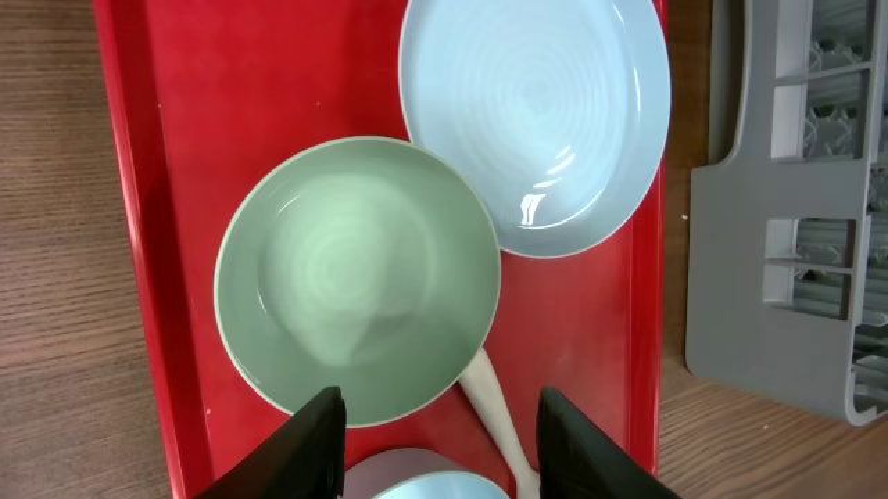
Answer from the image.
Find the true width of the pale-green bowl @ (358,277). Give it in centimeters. 11.8 centimeters wide.
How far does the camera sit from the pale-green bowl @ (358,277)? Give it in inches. Around 8.9 inches.
